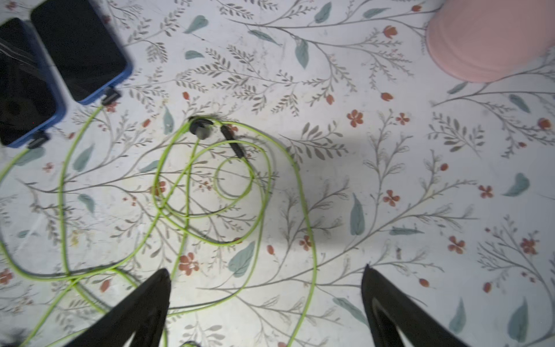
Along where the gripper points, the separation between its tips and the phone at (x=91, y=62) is 7.2 in.
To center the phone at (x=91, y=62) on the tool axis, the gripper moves 7.9 in to the left and 3.6 in up.
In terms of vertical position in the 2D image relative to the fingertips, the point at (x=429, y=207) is further up.
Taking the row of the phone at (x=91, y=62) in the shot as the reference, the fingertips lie below it.
